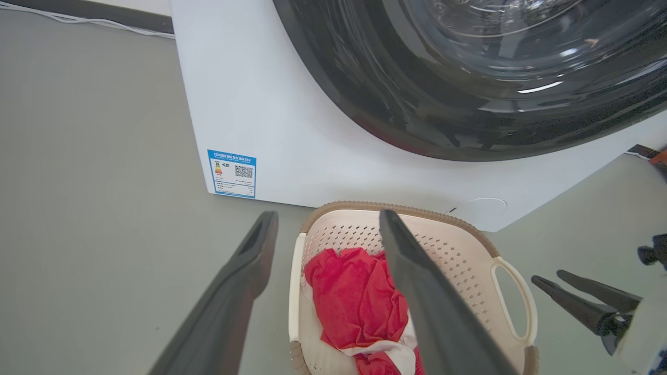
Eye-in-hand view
which is nearer, the surface at (180, 150) or the surface at (330, 183)
Return JSON.
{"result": "surface at (330, 183)"}
Work out how far the surface at (180, 150) is from the surface at (525, 181). (Unit: cm) Return JSON.
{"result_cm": 61.9}
Give me the range from the camera to the surface at (560, 329). (Unit: cm) Return JSON.
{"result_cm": 51.7}
Depth to the surface at (525, 181), please. (Unit: cm) Return JSON.
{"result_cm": 38.2}
